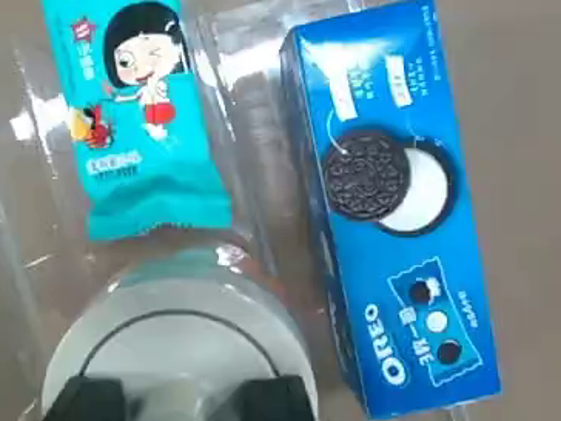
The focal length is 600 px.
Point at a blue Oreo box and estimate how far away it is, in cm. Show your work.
Position in the image: (375, 131)
Edge pixels: (352, 14), (427, 408)
Apparent size = sqrt((427 - 352)^2 + (408 - 14)^2) = 401 px
Actual size ≈ 17.2 cm
Distance = focal length * actual size / apparent size = 600 * 17.2 / 401 = 25.7 cm
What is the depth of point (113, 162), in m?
0.207
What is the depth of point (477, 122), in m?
0.333
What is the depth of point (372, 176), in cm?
25.0
